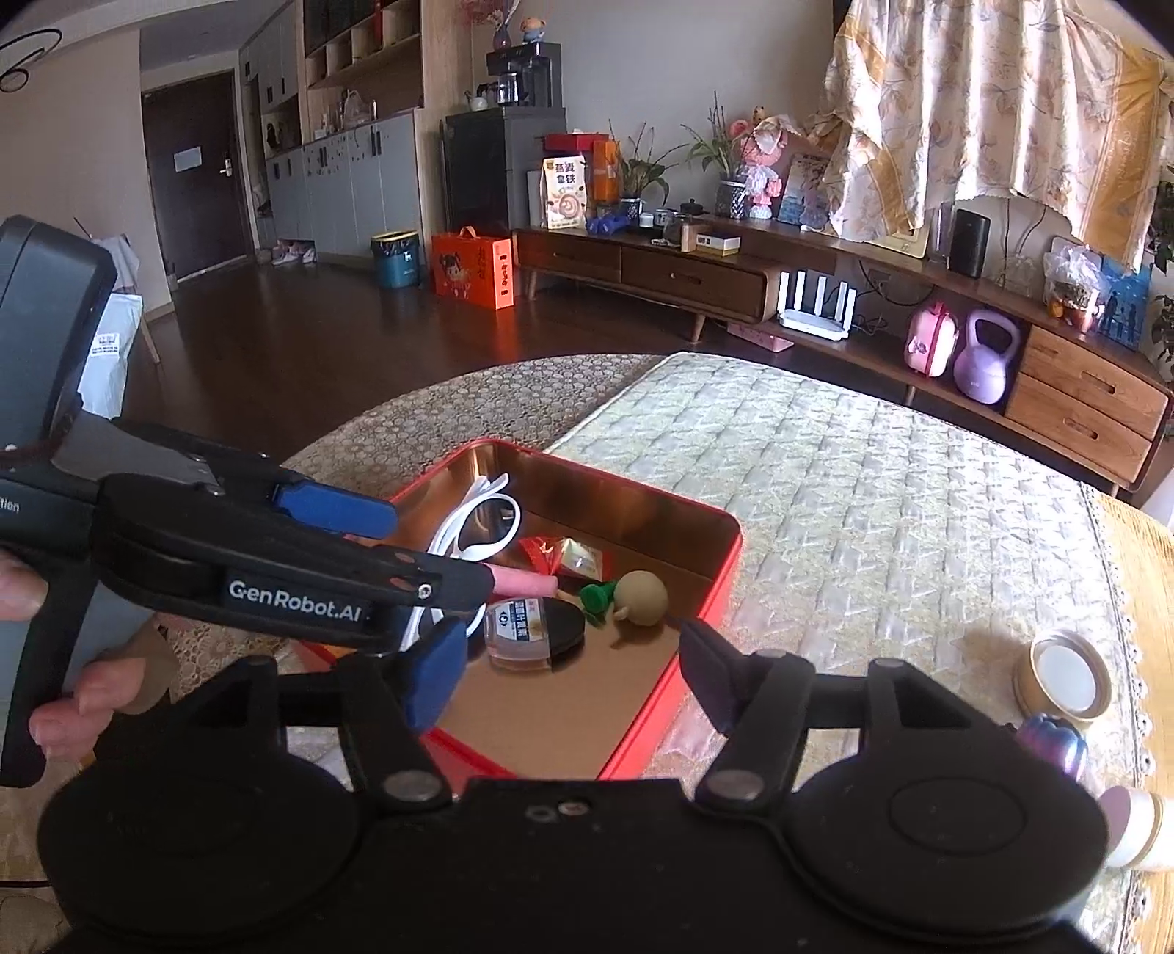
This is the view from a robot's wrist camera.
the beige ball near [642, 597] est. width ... 29 millimetres
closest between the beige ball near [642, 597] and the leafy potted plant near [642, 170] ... the beige ball
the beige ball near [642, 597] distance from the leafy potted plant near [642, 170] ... 2178 millimetres
